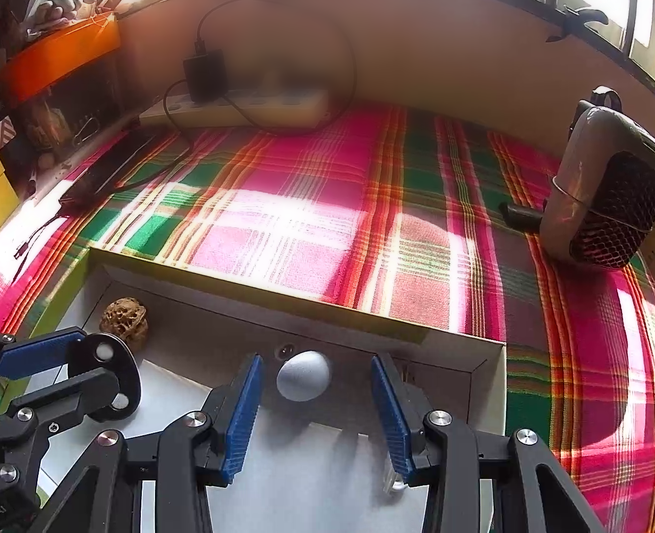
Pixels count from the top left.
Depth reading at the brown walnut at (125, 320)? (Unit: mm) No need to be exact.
About 130 mm.

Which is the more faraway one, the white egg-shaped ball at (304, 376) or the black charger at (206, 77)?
The black charger.

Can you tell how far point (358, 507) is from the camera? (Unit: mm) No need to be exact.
About 101 mm.

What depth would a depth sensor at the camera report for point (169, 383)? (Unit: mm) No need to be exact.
About 134 mm.

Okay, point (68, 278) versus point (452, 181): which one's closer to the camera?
Point (68, 278).

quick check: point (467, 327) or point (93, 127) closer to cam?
Point (467, 327).

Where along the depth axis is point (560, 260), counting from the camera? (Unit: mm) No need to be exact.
About 190 mm.

